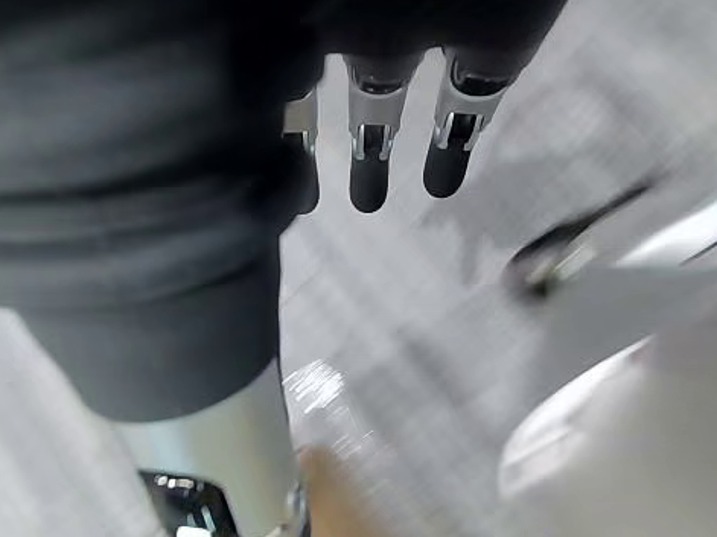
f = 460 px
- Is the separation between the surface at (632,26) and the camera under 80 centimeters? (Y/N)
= Y
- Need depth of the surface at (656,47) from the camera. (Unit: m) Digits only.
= 0.496
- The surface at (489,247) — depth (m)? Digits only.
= 0.542
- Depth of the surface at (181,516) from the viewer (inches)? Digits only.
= 3.3
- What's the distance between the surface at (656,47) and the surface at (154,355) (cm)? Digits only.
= 59.9
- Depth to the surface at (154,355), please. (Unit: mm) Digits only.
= 62
